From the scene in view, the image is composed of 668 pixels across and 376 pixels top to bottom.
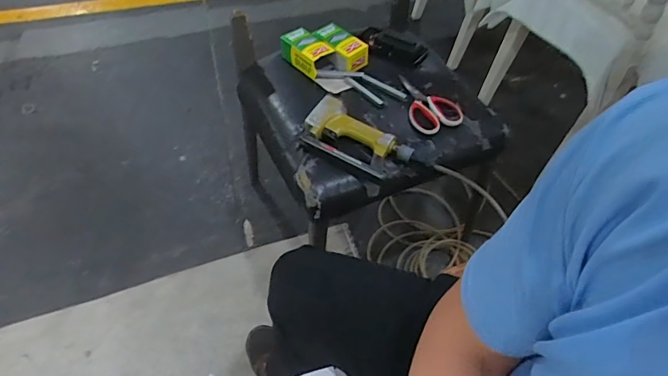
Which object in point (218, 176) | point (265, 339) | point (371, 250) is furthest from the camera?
point (218, 176)

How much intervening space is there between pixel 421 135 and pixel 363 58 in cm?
24.0

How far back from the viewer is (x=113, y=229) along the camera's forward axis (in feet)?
4.646

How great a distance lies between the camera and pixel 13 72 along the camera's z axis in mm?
1752

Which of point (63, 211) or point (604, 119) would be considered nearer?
point (604, 119)

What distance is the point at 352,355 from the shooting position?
616 mm

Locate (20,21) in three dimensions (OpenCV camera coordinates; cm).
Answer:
(-145.7, -77.5, 206.7)

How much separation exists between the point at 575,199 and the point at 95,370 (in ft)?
3.721

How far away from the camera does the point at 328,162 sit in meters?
0.808

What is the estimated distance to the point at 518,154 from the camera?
4.817ft

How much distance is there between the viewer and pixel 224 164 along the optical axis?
4.851ft

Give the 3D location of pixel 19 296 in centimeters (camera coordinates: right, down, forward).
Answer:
(-87.1, 30.2, 123.0)

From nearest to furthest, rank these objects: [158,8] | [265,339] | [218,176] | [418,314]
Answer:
[418,314] < [265,339] < [218,176] < [158,8]

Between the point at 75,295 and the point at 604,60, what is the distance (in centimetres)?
147.3

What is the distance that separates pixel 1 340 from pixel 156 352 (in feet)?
1.275

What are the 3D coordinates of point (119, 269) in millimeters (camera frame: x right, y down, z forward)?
(-625, 237, 1291)

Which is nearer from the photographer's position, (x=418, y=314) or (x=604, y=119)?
(x=604, y=119)

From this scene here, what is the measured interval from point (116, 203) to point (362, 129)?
1.033m

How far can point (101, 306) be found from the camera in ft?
3.698

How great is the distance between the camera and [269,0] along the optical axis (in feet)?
6.811

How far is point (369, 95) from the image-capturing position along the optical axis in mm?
924

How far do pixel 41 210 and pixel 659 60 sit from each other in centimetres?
177.0

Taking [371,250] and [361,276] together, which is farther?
[371,250]
